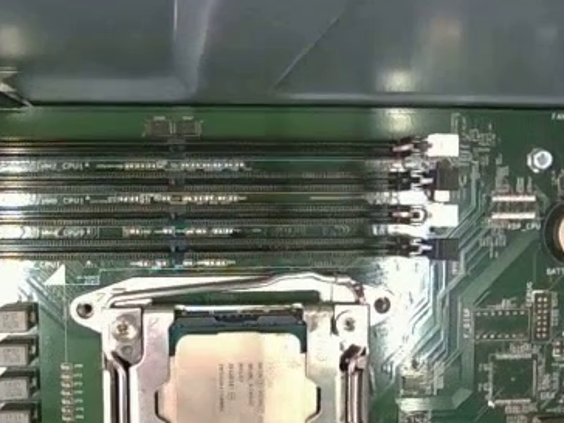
Prompt: Depth estimate for pixel 24,301, please.
(A) 7.2 in
(B) 3.3 in
Response: A

Prompt: From this vantage point, how far off is the cpu at 236,388?
(A) 7.4 in
(B) 15.7 in
(C) 3.5 in
Response: A

Prompt: Estimate the real-world distance between the cpu at 236,388 and the metal-framed socket at 124,381.
(A) 0.4 in
(B) 1.4 in
(C) 0.7 in
Response: B

Prompt: Estimate, in the real 3D scene, the distance from pixel 344,106 to pixel 191,268.
(A) 2.8 in
(B) 1.7 in
(C) 1.0 in
(D) 4.5 in
Response: A

Prompt: Looking at this photo, what's the depth of the metal-framed socket at 124,381?
(A) 50.5 in
(B) 26.5 in
(C) 7.3 in
(D) 13.9 in
Response: C

